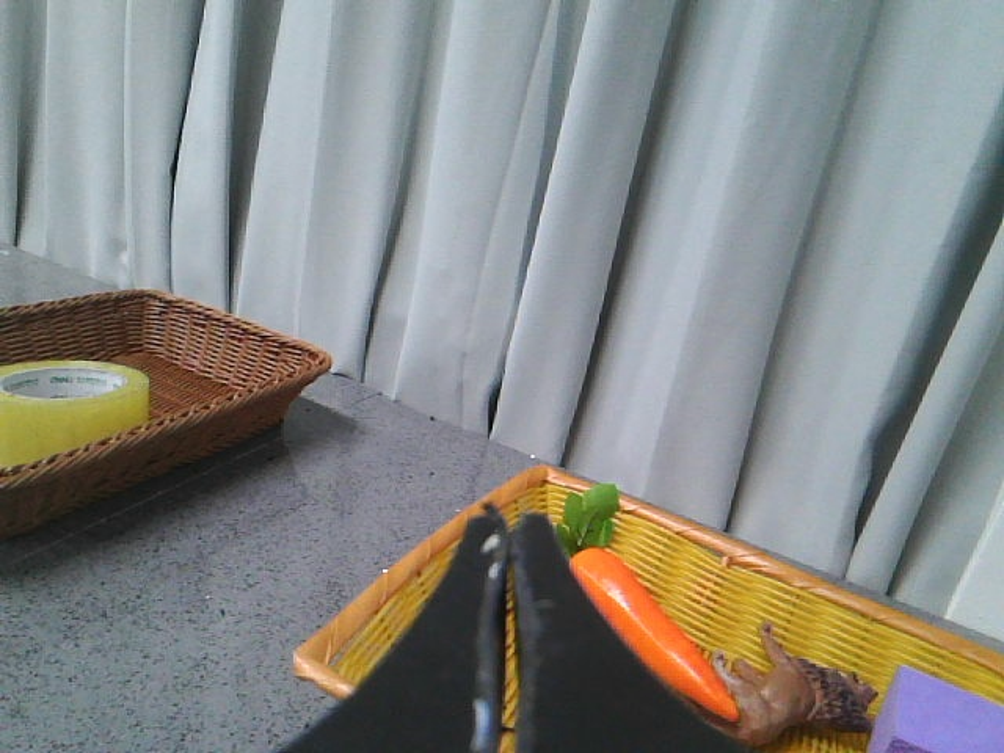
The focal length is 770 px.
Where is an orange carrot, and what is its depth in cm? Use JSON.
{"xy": [615, 589], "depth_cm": 49.9}
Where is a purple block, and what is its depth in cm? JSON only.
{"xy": [929, 714], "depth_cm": 40.6}
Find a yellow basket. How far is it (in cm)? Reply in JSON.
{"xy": [712, 581], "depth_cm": 53.0}
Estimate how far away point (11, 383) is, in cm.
54.3
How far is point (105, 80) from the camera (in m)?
0.877
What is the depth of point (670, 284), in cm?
68.2
